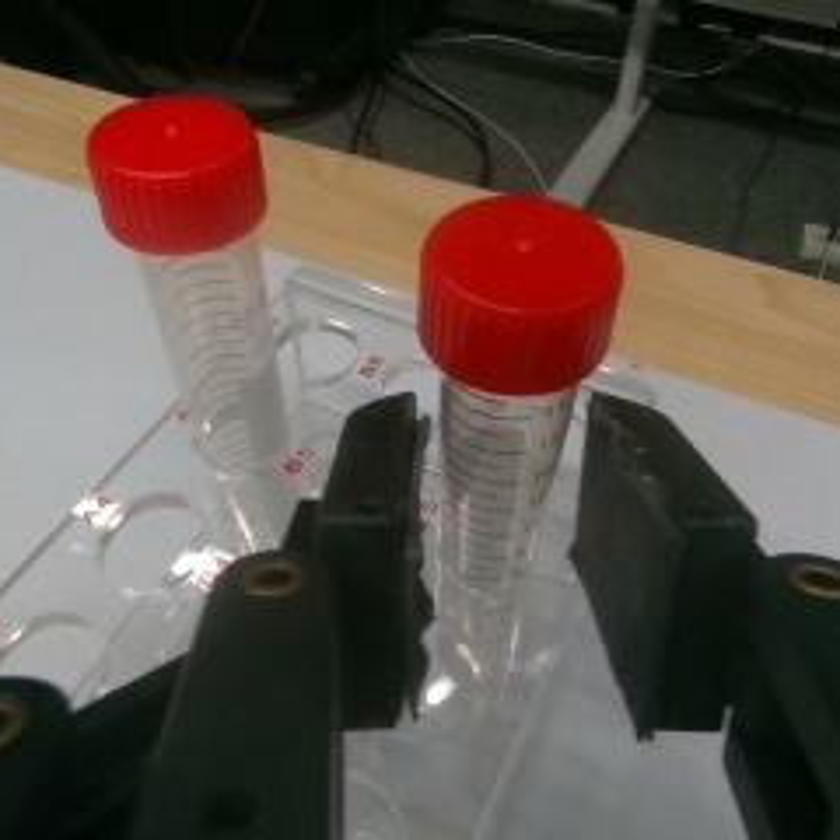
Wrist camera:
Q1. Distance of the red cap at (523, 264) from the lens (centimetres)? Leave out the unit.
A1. 6.5

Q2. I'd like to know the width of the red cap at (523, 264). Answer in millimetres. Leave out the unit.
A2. 17

